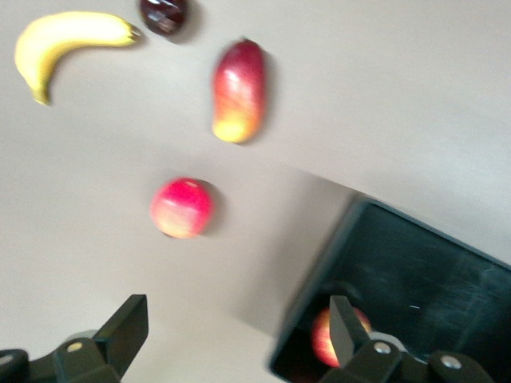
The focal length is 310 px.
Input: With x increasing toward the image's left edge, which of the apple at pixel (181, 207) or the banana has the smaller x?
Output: the apple
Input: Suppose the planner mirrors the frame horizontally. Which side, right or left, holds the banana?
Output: right
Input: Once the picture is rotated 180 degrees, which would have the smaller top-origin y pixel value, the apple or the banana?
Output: the apple
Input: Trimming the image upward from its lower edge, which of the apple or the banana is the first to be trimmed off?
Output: the apple
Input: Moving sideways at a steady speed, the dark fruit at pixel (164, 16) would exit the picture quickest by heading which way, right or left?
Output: left
